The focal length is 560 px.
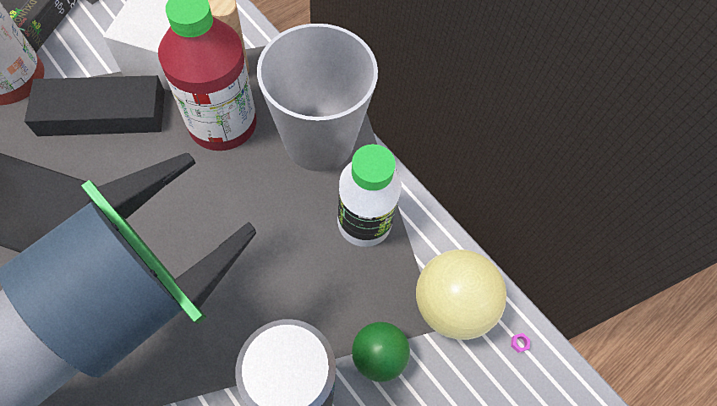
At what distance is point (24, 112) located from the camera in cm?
50.4

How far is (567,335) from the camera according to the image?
3.854 feet

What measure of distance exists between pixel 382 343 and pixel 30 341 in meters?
0.21

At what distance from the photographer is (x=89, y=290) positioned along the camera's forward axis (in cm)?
26.9

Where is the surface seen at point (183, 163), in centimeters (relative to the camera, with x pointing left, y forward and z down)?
(10.3, 32.7, -2.3)

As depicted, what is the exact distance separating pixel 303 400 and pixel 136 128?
317 mm

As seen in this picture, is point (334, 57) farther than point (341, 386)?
Yes

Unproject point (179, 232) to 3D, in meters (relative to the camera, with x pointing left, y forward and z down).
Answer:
(0.149, 0.462, 0.024)

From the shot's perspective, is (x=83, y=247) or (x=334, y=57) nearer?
(x=83, y=247)

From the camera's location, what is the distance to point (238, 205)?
475 mm

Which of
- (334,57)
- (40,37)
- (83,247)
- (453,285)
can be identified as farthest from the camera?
(40,37)

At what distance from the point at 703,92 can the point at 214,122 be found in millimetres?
524

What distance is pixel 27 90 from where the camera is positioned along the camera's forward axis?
1.660ft

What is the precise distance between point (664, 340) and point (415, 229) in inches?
41.87

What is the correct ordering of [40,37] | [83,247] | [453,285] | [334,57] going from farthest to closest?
[40,37] → [334,57] → [453,285] → [83,247]

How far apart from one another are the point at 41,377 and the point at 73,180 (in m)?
0.24

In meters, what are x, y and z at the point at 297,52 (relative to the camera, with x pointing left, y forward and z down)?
(0.050, 0.450, -0.122)

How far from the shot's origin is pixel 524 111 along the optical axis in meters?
0.87

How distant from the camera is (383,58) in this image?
113.7 centimetres

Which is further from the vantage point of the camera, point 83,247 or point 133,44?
point 133,44

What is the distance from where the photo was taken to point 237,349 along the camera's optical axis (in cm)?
42.4

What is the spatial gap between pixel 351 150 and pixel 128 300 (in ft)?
0.85

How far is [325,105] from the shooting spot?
0.51 meters
